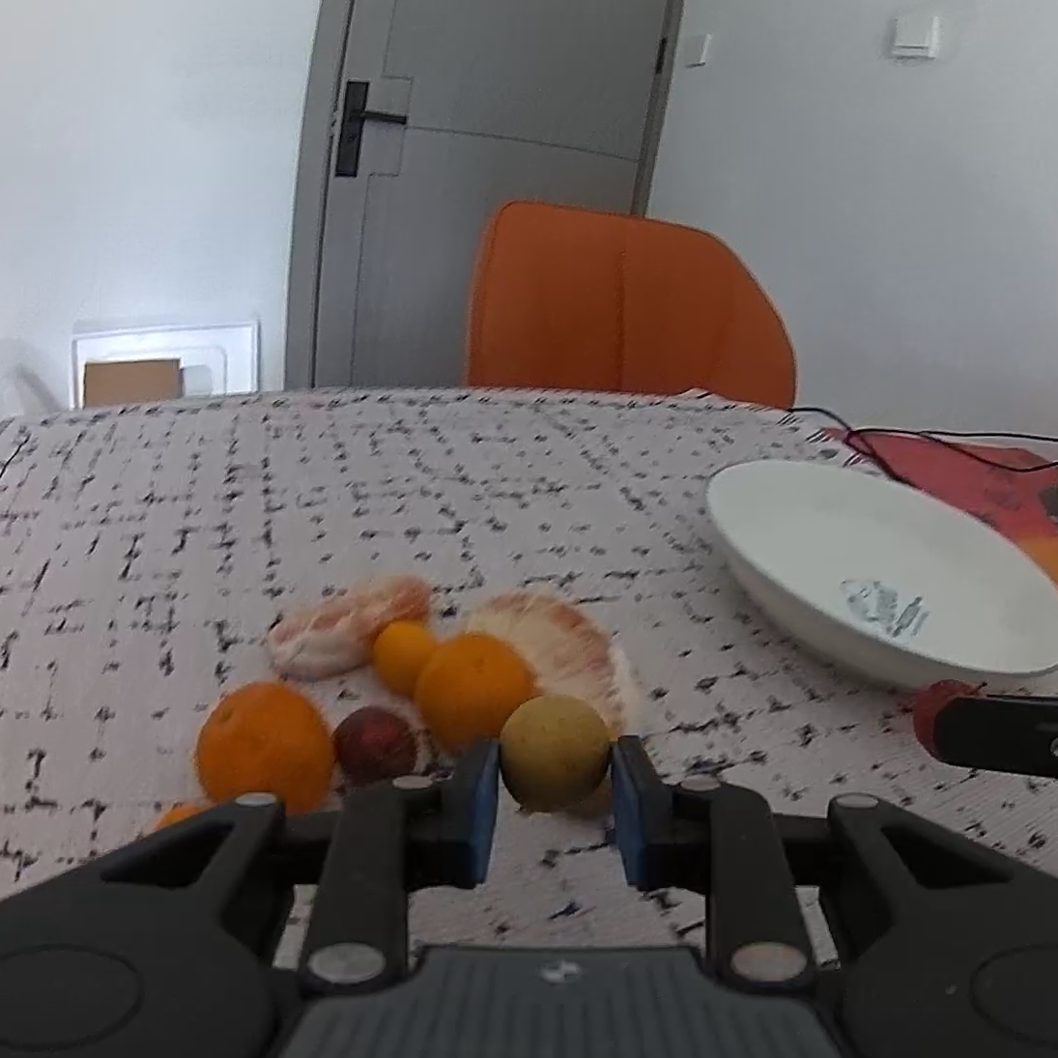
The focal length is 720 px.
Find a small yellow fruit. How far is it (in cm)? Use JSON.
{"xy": [553, 737], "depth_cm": 14.0}
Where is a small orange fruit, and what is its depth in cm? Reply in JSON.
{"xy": [263, 737], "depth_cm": 17.4}
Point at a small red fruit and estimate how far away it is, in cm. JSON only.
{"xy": [375, 741], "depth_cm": 19.8}
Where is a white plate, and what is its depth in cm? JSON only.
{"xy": [901, 588], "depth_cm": 36.3}
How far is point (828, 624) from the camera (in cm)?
26.3
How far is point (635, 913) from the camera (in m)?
0.181
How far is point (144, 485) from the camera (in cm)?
34.3
